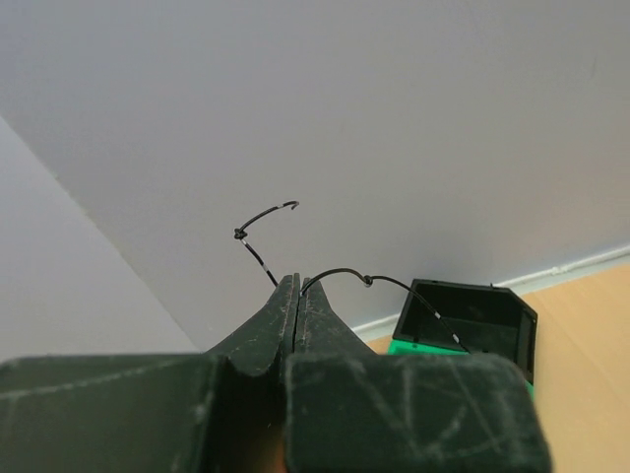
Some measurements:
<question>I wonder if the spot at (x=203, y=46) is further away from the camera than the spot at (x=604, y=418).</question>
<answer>No.</answer>
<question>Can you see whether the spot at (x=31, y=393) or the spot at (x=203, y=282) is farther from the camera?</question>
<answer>The spot at (x=203, y=282).</answer>
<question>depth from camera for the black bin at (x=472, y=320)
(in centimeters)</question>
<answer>About 61cm.</answer>
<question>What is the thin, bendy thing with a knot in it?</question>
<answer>A black cord or wire</answer>
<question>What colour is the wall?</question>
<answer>The wall is light grey.</answer>
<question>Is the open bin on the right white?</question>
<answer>No, the open bin on the right is black.</answer>
